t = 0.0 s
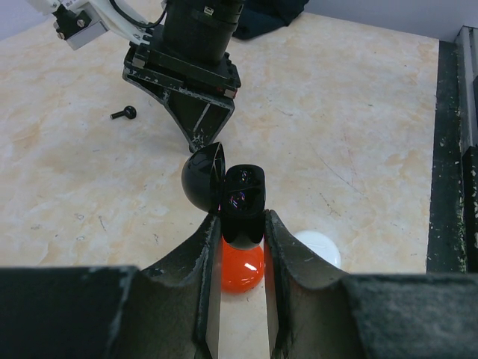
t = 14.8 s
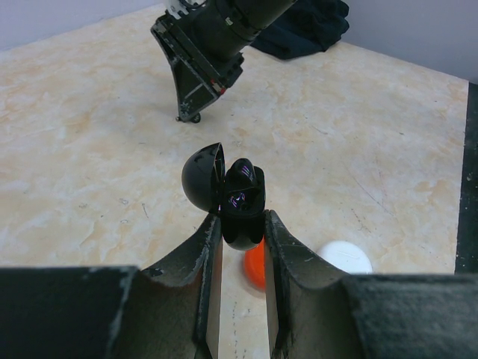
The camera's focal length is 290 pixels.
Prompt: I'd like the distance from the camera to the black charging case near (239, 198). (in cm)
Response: 13.2 cm.

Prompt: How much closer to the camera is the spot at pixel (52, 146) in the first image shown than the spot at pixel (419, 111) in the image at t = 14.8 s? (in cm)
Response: 13.5 cm.

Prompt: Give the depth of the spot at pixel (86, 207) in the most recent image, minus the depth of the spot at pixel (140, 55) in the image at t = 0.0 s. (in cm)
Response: 6.2 cm.

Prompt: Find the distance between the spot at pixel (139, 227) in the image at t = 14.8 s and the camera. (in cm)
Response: 27.6 cm.

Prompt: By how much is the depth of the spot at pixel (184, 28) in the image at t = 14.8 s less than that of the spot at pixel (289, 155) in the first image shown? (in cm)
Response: 4.7 cm.

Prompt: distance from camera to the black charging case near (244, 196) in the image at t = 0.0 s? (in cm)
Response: 13.8 cm.

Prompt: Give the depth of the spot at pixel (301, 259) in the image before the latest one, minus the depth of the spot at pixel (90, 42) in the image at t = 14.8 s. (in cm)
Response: -44.9 cm.

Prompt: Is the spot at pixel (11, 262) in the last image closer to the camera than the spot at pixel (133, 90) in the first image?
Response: Yes.

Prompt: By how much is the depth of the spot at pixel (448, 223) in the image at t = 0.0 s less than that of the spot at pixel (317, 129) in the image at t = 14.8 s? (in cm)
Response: 11.7 cm.

